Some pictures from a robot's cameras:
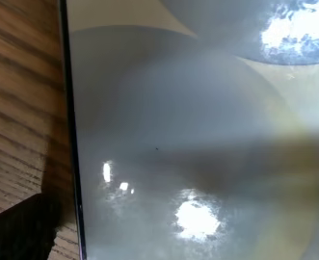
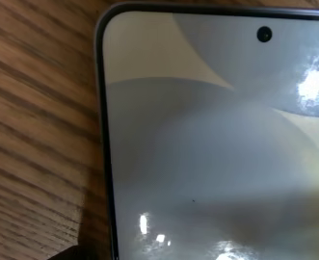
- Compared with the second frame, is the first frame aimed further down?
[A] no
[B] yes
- [B]
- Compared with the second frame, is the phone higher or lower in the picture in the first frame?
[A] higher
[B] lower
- [A]
